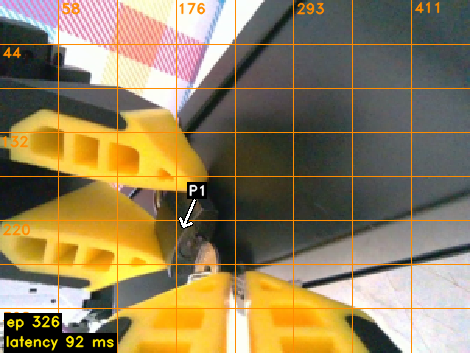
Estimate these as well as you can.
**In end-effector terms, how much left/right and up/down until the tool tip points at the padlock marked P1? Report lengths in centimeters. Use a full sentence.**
To point right at the padlock marked P1, I need to shift 1.8 centimeters to the left and 1.3 centimeters up.

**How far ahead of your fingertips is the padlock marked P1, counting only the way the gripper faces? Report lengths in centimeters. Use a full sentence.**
The gripper's remaining advance to be level with the padlock marked P1 is 1.5 centimeters.

